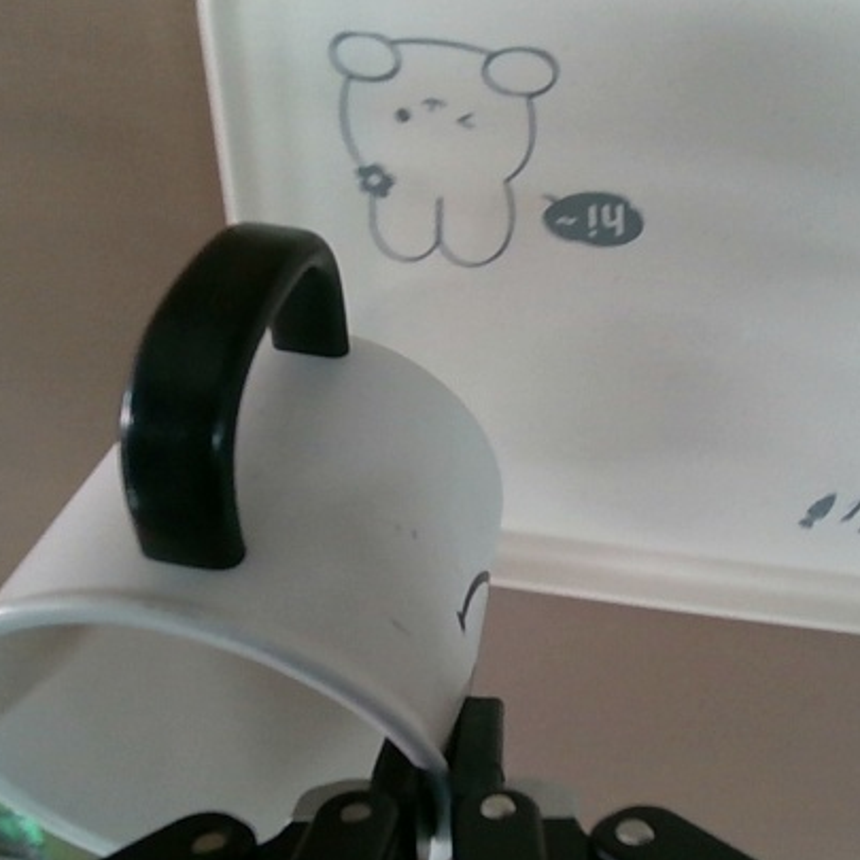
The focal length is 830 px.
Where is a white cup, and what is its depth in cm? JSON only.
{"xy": [134, 689], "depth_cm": 18.0}
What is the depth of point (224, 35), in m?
0.210
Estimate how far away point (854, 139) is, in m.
0.211
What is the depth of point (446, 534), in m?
0.156
